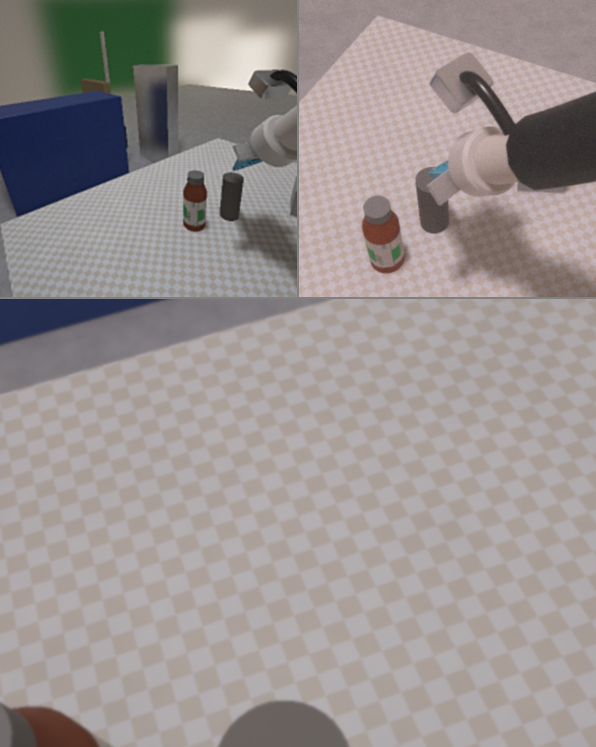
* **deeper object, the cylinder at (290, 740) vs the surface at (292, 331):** The surface at (292, 331)
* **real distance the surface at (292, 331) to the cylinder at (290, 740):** 11.4 in
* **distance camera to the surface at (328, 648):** 10.5 in
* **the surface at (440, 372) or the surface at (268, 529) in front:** The surface at (268, 529)
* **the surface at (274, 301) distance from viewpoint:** 55.7 in
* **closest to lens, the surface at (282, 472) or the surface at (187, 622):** The surface at (187, 622)
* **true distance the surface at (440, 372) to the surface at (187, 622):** 8.2 in
